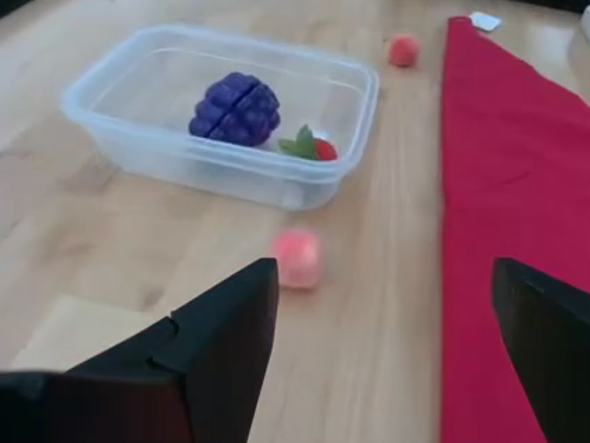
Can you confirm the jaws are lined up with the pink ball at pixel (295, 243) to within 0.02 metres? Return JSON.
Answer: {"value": false}
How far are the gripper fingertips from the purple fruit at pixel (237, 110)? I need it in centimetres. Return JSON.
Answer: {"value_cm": 19.7}
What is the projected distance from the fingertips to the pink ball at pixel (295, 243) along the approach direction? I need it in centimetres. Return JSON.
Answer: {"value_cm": 10.9}
